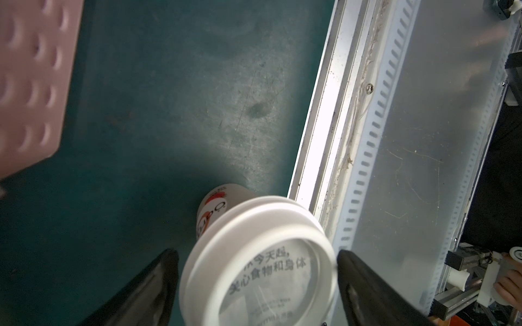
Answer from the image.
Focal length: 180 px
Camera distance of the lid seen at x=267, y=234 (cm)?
6.5 cm, roughly.
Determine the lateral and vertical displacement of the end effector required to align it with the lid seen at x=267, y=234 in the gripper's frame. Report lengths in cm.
0.3 cm right and 3.6 cm up.
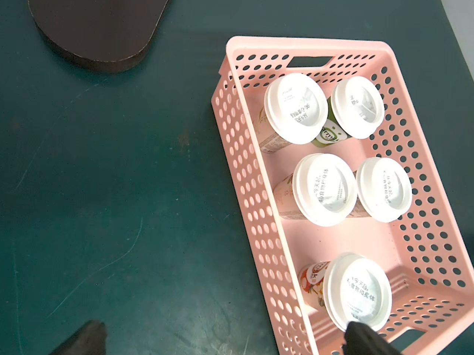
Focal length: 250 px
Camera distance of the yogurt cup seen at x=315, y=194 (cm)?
26.5 cm, roughly.
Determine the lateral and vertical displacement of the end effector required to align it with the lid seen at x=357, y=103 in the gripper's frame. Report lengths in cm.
15.6 cm right and 4.6 cm up.
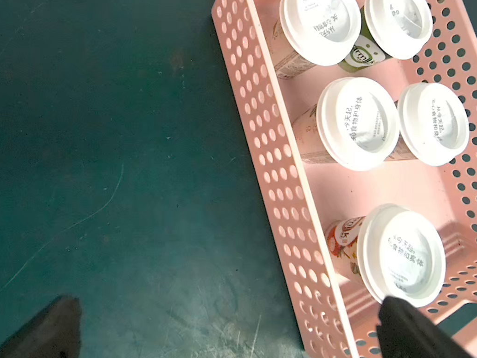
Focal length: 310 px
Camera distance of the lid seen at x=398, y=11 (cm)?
29.2 cm, roughly.
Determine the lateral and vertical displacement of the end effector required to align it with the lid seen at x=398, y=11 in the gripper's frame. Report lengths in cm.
15.7 cm right and 5.6 cm up.
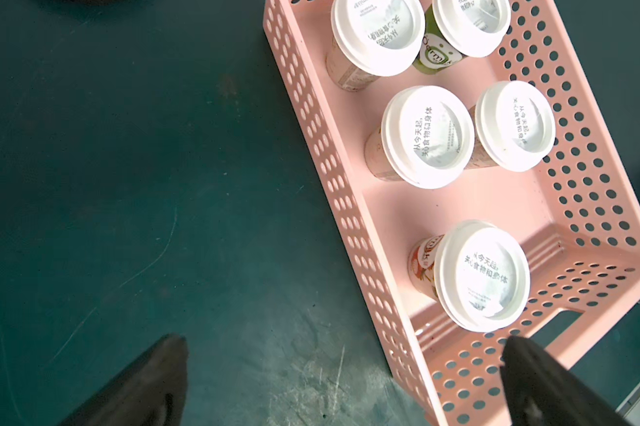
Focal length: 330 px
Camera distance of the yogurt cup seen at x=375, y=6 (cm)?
23.9 cm, roughly.
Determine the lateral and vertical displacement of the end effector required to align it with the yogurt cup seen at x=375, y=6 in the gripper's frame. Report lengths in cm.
2.1 cm right and 7.9 cm up.
